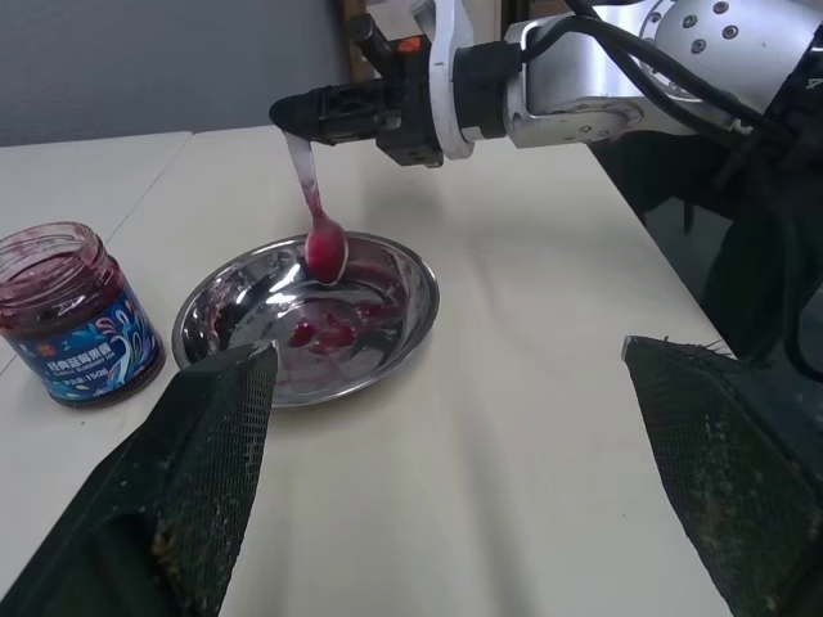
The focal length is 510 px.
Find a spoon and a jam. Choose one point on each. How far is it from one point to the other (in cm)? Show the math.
Spoon: at (311, 193), depth ≈ 29.5 cm
Jam: at (50, 264), depth ≈ 22.0 cm
Offset across the image ≈ 11.1 cm
Depth offset = 29.5 - 22.0 = 7.5 cm
Total distance = √(offset across the image² + depth offset²) = √(11.1² + 7.5²) = 13.4 cm
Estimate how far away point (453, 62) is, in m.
0.245
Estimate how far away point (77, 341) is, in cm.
22.8
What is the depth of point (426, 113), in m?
0.251
